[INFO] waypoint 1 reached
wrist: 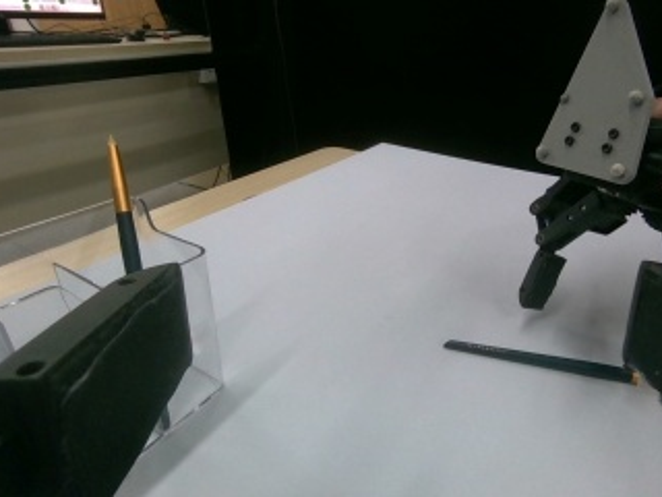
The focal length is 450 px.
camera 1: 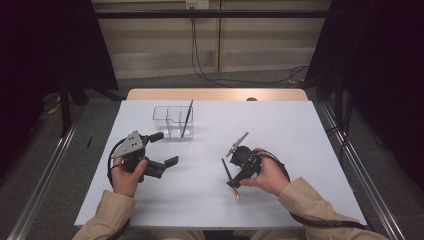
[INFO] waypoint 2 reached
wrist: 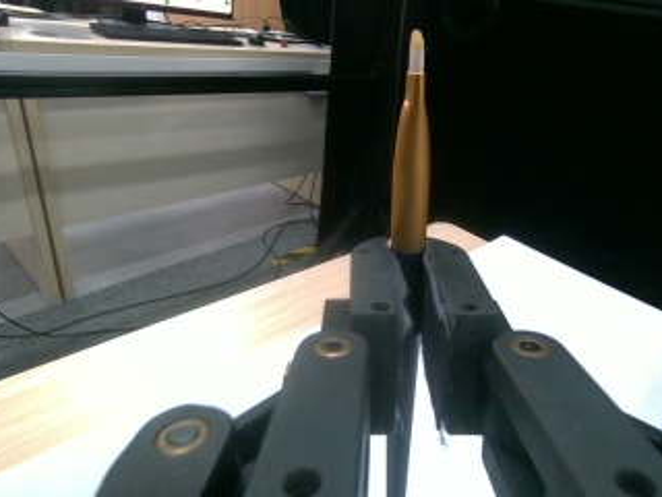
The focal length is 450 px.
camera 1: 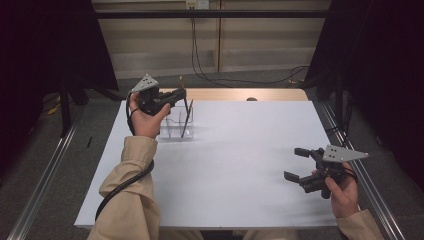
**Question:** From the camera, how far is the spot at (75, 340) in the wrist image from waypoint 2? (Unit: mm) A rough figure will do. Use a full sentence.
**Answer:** The spot at (75, 340) in the wrist image from waypoint 2 has a depth from the camera of 1311 mm.

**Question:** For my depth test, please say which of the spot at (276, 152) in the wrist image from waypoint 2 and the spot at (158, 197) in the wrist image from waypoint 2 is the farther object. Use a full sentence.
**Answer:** Comparing the spot at (276, 152) in the wrist image from waypoint 2 with the spot at (158, 197) in the wrist image from waypoint 2, the object at greater depth is the spot at (276, 152) in the wrist image from waypoint 2.

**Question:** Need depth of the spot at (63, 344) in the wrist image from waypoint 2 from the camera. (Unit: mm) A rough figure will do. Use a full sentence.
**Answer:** In camera coordinates, the spot at (63, 344) in the wrist image from waypoint 2 has a depth of 1290 mm.

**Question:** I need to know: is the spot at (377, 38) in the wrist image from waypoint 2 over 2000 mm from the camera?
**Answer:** no

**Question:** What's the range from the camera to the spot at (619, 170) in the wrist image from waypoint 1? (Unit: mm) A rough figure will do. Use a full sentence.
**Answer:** In camera coordinates, the spot at (619, 170) in the wrist image from waypoint 1 has a depth of 204 mm.

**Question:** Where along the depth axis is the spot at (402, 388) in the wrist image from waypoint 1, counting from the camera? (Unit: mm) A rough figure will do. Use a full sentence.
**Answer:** The camera is separated from the spot at (402, 388) in the wrist image from waypoint 1 by 250 mm.

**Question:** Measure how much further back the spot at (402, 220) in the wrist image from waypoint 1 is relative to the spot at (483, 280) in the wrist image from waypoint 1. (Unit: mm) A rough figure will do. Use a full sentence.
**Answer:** The extra depth of the spot at (402, 220) in the wrist image from waypoint 1 over the spot at (483, 280) in the wrist image from waypoint 1 is 101 mm.

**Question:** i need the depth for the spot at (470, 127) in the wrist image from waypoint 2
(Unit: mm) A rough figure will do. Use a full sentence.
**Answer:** Along the camera's viewing axis, the spot at (470, 127) in the wrist image from waypoint 2 is 1344 mm out.

